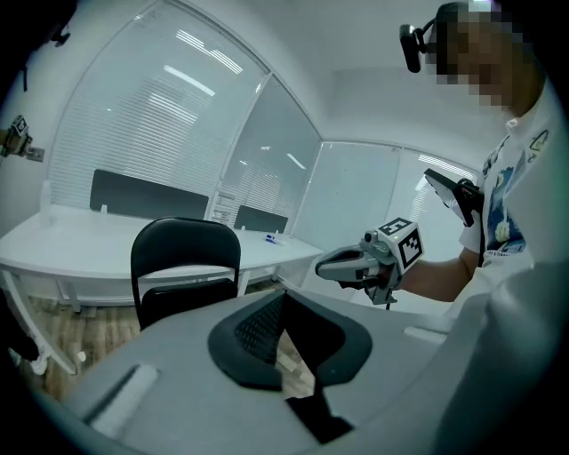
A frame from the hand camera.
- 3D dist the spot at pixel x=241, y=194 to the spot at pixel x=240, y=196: 0.1 feet
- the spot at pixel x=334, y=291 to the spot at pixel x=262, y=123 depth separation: 1.5 feet
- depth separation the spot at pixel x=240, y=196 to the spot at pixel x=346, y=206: 1.3 feet
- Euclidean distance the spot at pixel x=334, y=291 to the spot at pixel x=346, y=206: 3.6 feet
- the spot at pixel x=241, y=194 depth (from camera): 4.0 feet
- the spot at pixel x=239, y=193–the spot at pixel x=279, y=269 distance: 4.5 feet
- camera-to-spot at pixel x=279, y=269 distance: 6.8 feet
